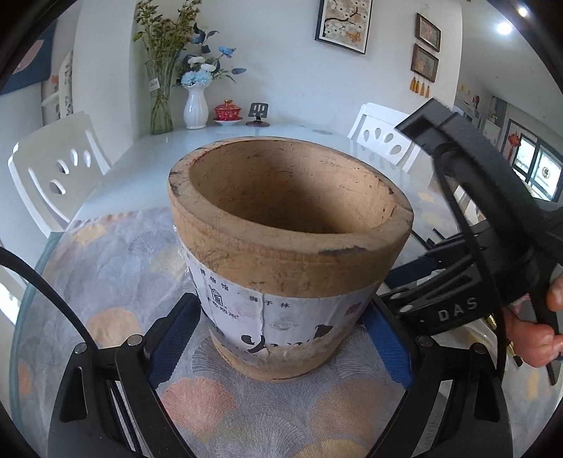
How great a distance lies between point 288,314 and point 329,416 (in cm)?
10.5

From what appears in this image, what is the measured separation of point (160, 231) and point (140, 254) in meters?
0.039

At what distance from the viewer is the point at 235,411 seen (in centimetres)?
9.9

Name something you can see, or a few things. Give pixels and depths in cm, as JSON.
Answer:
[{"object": "wooden holder", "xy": [289, 254], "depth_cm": 4.6}]

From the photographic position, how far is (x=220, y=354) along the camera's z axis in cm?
12.8

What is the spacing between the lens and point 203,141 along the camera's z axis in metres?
0.539

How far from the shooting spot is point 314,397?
0.111 metres

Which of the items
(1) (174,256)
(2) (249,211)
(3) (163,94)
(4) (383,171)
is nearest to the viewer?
(2) (249,211)

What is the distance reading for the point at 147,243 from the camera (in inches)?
7.92

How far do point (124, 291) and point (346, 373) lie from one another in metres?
0.193

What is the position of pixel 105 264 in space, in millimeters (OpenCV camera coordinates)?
(-181, 29, 169)

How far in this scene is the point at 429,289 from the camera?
0.092m

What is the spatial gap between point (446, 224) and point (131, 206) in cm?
51.7

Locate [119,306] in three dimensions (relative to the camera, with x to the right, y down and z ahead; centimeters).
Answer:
(-13.6, 6.0, 14.0)

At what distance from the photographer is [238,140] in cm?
9.9

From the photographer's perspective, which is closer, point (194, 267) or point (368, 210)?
point (194, 267)

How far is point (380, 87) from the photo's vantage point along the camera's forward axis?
2.785 ft

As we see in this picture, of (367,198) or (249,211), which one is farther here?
(249,211)
